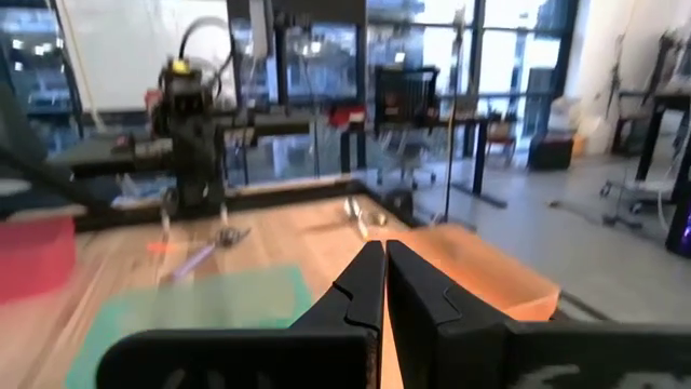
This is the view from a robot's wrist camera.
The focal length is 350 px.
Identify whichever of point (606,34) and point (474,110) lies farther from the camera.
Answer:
point (606,34)
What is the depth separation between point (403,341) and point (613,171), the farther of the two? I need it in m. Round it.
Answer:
4.2 meters
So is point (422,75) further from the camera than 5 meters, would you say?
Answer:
no
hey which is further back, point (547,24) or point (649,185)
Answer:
point (547,24)
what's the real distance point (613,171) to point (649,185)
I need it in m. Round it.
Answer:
1.2 meters
